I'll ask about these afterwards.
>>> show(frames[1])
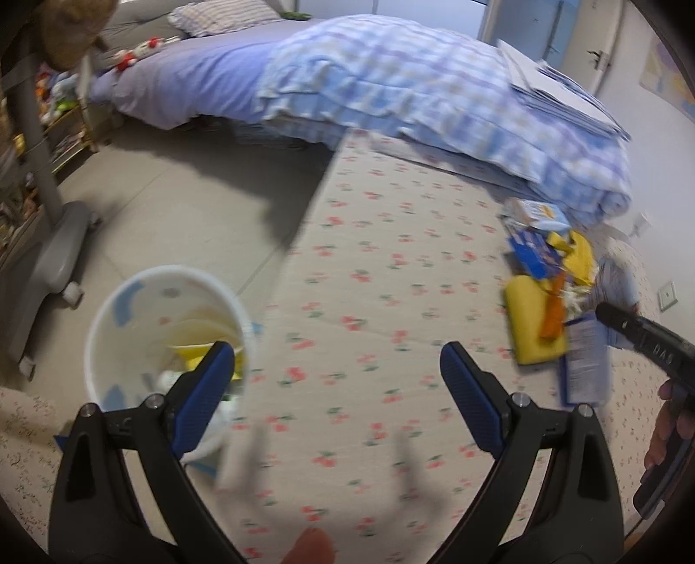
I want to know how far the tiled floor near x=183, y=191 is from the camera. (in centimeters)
71.7 centimeters
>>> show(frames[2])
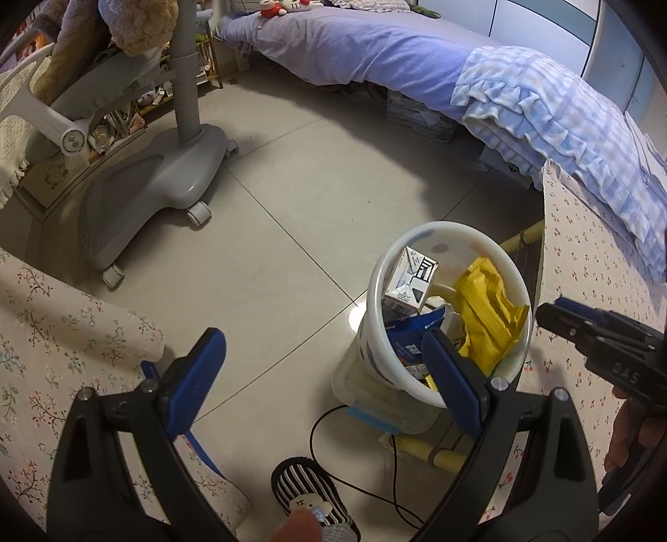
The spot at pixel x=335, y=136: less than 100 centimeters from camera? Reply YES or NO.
YES
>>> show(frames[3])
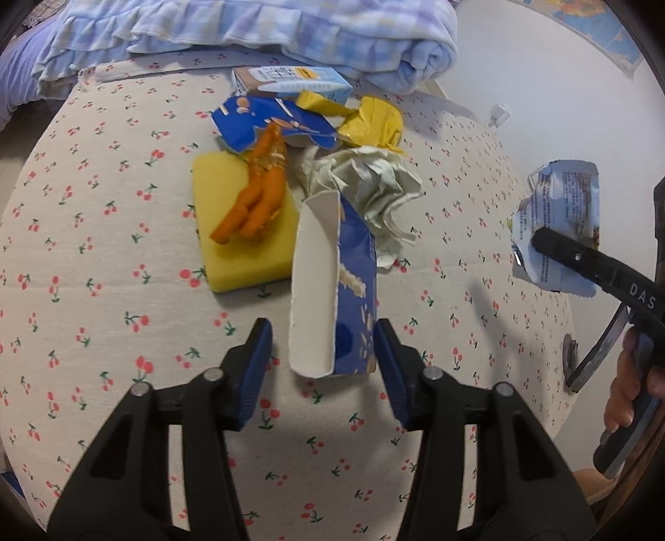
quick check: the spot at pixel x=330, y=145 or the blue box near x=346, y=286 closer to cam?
the blue box near x=346, y=286
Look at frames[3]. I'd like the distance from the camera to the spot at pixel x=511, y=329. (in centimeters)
21.8 centimeters
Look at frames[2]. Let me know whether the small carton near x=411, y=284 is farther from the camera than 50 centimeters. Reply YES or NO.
NO
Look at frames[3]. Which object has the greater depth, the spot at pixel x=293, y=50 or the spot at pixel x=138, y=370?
the spot at pixel x=293, y=50
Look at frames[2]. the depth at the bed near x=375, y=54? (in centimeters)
54.8 centimeters
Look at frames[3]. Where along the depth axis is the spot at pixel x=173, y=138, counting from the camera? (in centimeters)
17.1 centimeters
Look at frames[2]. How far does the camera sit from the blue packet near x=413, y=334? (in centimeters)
21.4 centimeters
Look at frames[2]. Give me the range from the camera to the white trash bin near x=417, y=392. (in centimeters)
17.6 centimeters
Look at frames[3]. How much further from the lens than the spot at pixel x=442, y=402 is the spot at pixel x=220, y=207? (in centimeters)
7.0 centimeters
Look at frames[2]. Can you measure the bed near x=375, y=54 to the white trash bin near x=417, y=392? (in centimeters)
79.6 centimeters
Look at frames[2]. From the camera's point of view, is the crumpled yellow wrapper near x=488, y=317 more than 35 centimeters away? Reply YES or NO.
NO
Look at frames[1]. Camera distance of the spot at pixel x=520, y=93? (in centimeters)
25.4 centimeters
